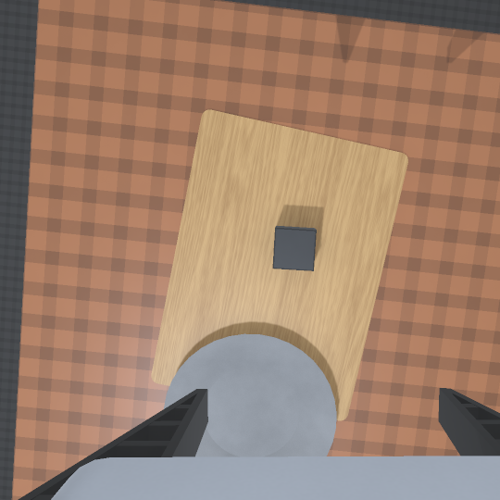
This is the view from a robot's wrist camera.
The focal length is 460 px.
need to line the fingers up with the plate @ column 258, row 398, which way, left or right?
Left.
need to line the fingers up with point column 201, row 362, which way, left or right?
Left.
need to line the fingers up with point column 217, row 144, which way, left or right?
Left.
